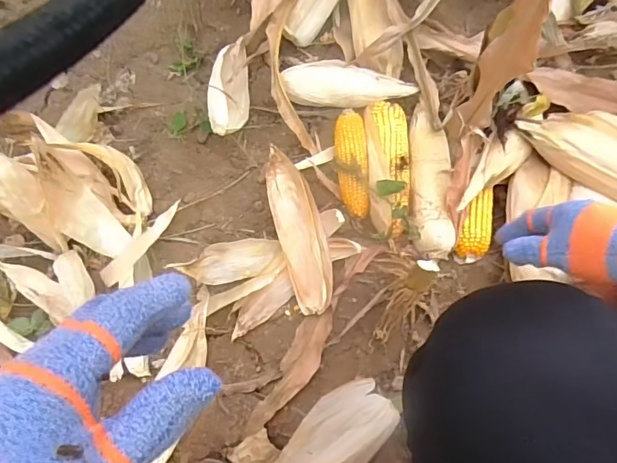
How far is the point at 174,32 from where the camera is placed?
77.6cm

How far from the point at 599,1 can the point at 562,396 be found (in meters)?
0.69

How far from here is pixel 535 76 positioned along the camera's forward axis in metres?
0.72

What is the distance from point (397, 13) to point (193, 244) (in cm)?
44.2

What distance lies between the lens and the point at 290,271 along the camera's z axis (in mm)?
665

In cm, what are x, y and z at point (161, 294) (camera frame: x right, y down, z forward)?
(-6.7, 2.9, 22.0)

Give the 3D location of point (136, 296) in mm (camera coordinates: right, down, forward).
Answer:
(-76, 29, 212)

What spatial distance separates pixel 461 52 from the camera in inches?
28.14

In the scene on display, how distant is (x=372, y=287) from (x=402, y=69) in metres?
0.32

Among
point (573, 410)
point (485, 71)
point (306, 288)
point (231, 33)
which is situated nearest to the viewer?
point (573, 410)

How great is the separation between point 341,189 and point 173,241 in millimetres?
257

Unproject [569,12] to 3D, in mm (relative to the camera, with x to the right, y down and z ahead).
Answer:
(409, -343, 770)

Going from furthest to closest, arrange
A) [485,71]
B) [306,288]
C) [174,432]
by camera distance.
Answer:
[306,288], [485,71], [174,432]

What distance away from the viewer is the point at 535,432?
0.32 metres

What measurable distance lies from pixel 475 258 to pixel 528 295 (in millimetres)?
405

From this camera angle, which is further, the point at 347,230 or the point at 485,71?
the point at 347,230

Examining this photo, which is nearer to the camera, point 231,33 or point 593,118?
point 593,118

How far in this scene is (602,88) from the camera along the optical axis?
71.8 cm

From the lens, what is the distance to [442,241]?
2.230 feet

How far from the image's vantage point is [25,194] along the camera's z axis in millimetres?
603

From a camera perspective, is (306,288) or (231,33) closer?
(306,288)

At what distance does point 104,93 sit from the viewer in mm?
776

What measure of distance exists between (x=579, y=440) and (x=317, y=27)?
0.67 m
